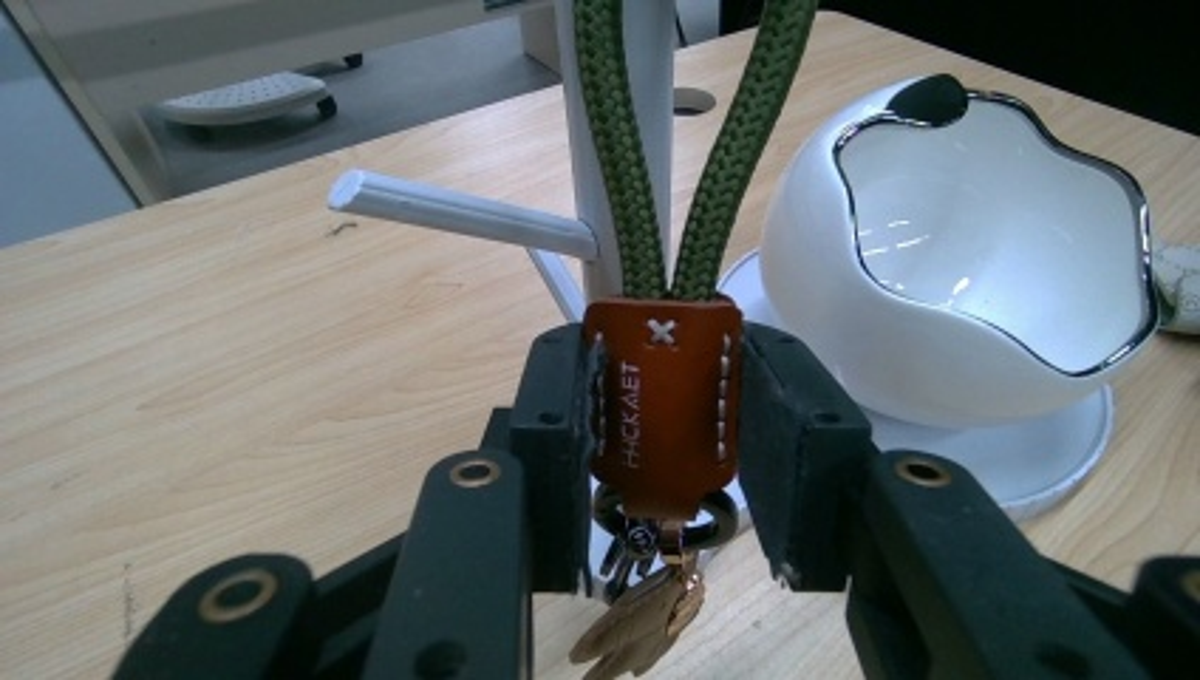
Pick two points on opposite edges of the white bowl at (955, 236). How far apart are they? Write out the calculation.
Physical size ≈ 12.1 cm
Edge pixels: (796, 156), (1116, 370)
Size in the image = √((1116 - 796)² + (370 - 156)²) = 385 px
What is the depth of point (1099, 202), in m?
0.230
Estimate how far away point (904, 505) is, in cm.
6.5
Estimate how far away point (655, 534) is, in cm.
10.5
